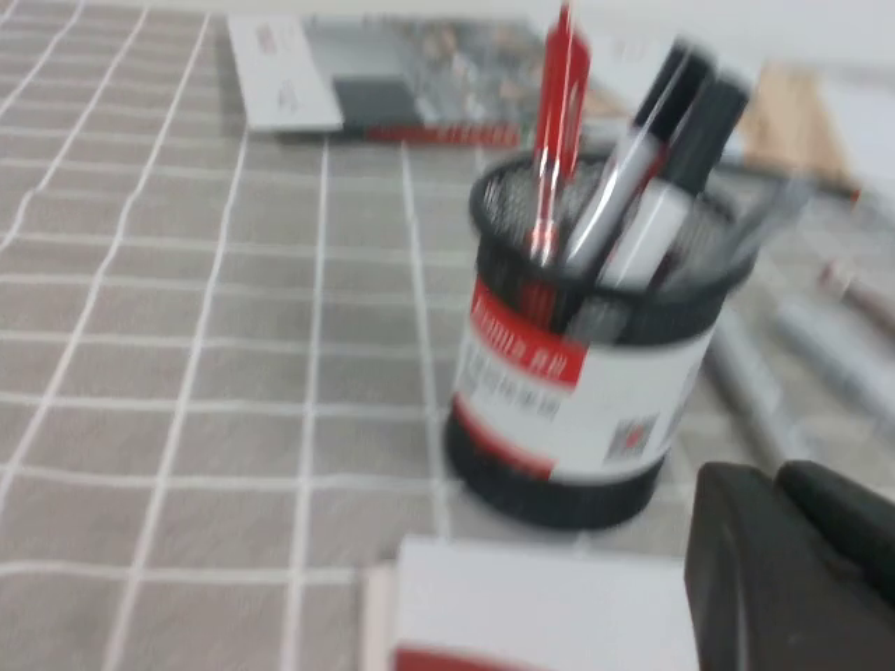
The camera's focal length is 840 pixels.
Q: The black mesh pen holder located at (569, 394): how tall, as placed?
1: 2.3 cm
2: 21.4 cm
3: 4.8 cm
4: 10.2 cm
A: 4
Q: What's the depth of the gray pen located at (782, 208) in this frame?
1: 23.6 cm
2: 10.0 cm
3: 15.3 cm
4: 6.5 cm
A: 1
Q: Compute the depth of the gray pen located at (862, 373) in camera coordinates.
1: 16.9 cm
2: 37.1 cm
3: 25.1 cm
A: 2
